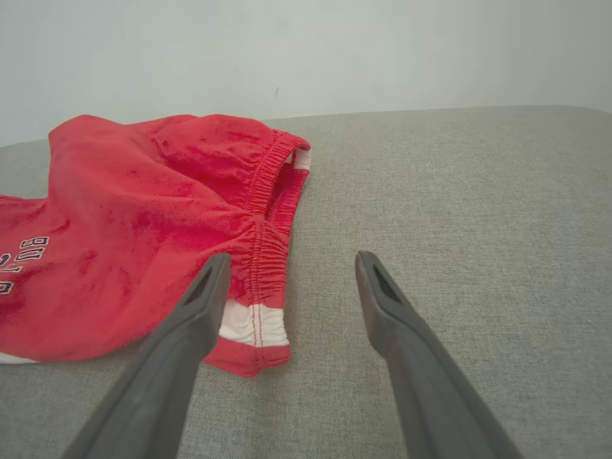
[INFO] est. distance the elastic waistband at (x=271, y=192) to the spot at (x=222, y=20): 460 millimeters
[INFO] the elastic waistband at (x=271, y=192) depth (from camera): 253 millimeters
[INFO] the spot at (x=222, y=20) range from camera: 555 millimeters
